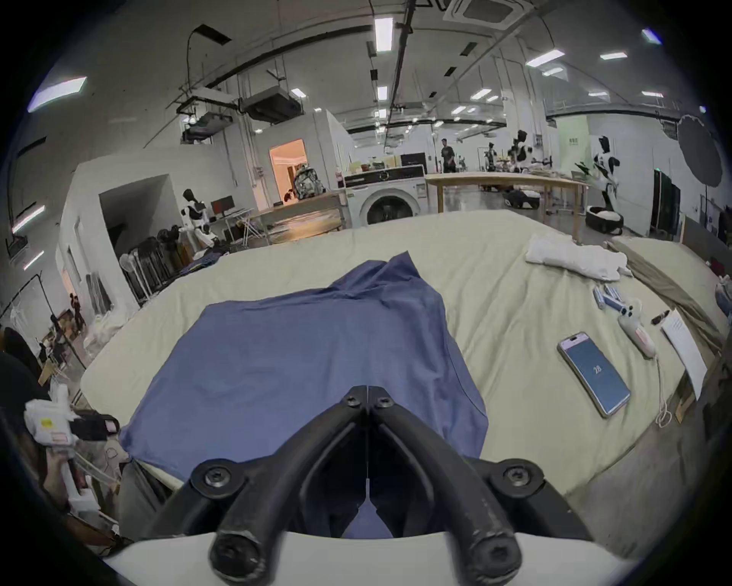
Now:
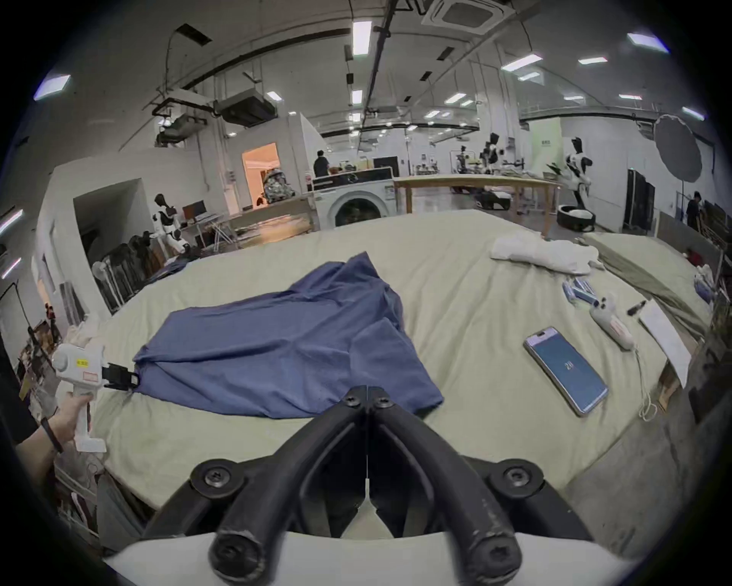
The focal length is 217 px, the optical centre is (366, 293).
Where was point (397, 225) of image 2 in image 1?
[434, 224]
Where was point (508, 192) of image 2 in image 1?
[537, 191]
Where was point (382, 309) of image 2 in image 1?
[425, 309]
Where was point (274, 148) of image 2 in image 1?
[301, 144]
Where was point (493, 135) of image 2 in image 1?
[521, 132]
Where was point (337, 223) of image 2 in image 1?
[369, 220]
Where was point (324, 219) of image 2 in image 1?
[356, 216]
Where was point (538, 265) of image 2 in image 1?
[571, 270]
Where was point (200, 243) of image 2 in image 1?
[229, 237]
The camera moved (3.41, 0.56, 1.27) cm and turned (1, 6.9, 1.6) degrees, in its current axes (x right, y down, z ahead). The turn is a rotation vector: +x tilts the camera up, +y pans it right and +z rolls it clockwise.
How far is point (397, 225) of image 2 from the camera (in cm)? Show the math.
Match in image 1: (434, 224)
Lens distortion: small
Corrected for the turn = (434, 224) rotated by (-1, -6.9, -1.6) degrees = (404, 229)
Shift in x = 404 - 397 = 7 px, too small to triangulate
Depth: about 90.9 cm
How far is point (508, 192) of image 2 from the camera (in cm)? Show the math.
Match in image 1: (537, 191)
Lens distortion: too large to triangulate
Depth: about 359.0 cm
